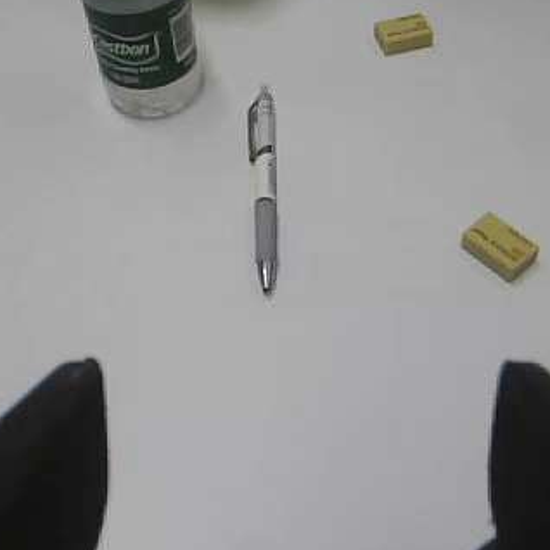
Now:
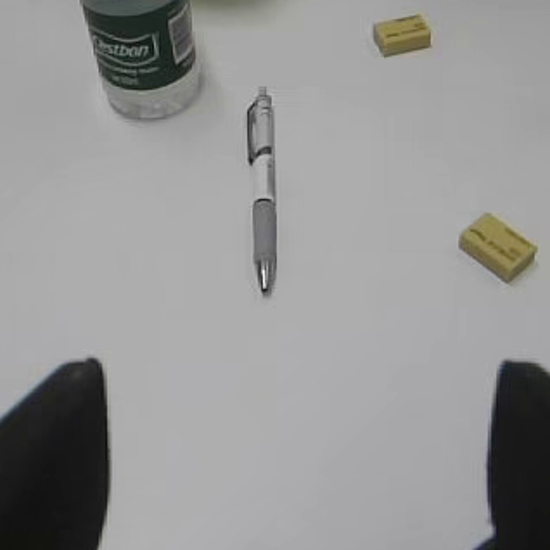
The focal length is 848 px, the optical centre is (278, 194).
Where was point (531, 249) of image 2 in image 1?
[534, 249]
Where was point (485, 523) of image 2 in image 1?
[487, 524]
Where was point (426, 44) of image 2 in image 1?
[428, 42]
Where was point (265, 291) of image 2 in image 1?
[266, 291]
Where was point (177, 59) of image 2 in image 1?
[178, 58]
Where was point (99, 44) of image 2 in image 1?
[100, 42]
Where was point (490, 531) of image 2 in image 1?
[492, 532]
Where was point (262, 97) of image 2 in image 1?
[263, 96]
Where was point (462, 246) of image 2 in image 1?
[464, 246]
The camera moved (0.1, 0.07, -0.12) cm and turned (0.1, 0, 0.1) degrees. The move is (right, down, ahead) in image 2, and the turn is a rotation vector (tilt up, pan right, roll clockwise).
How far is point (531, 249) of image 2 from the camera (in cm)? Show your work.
Same point in image 1: (534, 249)
Lens distortion: small
Without the rotation = (534, 249) rotated by (-0.1, 0, -0.1) degrees = (534, 250)
Parallax in x = 534 - 531 = 3 px, too small to triangulate
Depth by eye ≈ 42.2 cm
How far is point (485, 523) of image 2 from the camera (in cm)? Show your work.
Same point in image 1: (487, 524)
Lens distortion: small
Without the rotation = (487, 524) rotated by (-0.1, 0, -0.1) degrees = (488, 525)
Parallax in x = 488 - 485 = 3 px, too small to triangulate
Depth by eye ≈ 34.8 cm
